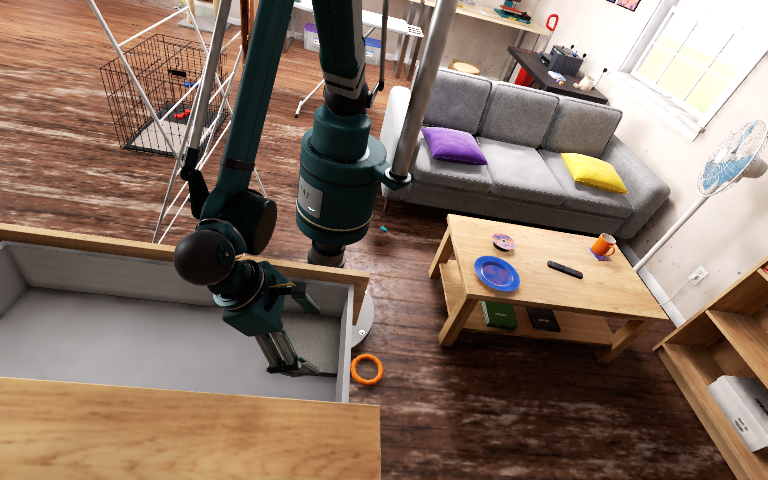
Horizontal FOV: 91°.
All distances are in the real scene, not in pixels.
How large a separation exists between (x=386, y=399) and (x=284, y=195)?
4.859 ft

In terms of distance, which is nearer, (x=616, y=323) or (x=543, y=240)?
(x=543, y=240)

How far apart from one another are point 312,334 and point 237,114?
0.51 meters

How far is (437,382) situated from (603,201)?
172.2 centimetres

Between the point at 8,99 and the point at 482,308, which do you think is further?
the point at 8,99

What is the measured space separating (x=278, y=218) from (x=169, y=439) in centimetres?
188.5

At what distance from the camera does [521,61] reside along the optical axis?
368.8cm

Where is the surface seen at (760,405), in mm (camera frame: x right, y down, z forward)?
(1776, 781, 1777)

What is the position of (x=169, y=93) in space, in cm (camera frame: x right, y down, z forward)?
(-181.2, -123.8, 318.2)

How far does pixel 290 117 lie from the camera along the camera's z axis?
3.34m

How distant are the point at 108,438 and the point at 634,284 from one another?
213.7cm

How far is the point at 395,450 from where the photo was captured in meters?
1.47

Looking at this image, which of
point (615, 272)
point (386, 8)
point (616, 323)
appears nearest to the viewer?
point (386, 8)

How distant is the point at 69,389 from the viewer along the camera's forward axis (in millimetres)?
534

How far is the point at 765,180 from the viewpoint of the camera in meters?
2.02

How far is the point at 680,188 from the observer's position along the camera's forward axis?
2508mm

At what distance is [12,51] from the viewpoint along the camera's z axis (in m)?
3.13

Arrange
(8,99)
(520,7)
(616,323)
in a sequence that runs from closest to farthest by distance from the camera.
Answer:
(616,323) < (8,99) < (520,7)

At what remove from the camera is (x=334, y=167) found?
1.18 metres

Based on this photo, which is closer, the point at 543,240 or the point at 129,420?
the point at 129,420

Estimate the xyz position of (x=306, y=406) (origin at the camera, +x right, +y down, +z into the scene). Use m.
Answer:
(-0.121, 0.260, 0.588)

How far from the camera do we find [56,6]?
4051 mm

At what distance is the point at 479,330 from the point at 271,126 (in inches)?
93.29
